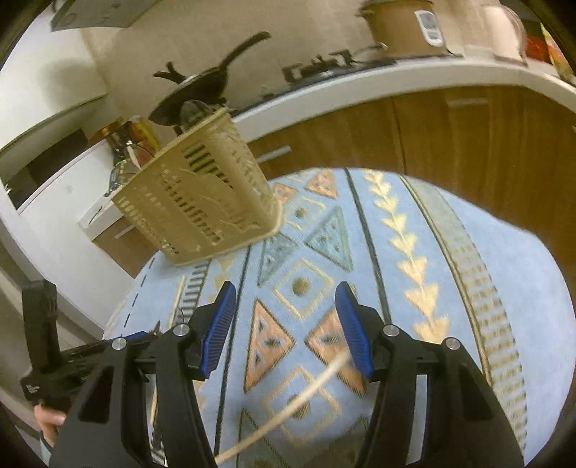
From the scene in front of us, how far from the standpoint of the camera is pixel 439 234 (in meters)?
0.157

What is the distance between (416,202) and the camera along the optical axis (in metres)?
0.192

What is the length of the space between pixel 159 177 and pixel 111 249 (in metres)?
0.666

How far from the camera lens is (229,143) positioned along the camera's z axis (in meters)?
0.193

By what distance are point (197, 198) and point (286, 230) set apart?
105mm

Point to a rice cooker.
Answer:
(400, 28)

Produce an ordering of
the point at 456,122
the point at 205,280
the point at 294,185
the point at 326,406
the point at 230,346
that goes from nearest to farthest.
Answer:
the point at 326,406
the point at 230,346
the point at 205,280
the point at 294,185
the point at 456,122

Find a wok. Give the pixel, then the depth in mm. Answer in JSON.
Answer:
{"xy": [202, 86], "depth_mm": 498}

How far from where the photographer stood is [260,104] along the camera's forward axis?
42.2 cm

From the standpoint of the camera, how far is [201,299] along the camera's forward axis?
23.4 cm

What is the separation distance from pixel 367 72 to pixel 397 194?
0.283 meters

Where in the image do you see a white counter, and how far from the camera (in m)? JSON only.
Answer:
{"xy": [360, 86], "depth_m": 0.316}

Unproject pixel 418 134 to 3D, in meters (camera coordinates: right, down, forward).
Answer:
(0.285, -0.215, 0.381)

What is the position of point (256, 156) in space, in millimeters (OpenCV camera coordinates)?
(-59, -155, 421)

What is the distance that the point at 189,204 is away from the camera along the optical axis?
223 mm

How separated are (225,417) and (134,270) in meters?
0.774

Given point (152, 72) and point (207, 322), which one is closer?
point (207, 322)

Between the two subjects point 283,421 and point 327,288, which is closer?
point 283,421

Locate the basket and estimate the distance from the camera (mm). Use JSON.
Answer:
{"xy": [202, 208], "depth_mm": 228}

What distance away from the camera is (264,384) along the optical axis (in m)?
0.137

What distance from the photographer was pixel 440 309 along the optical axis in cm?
11.9
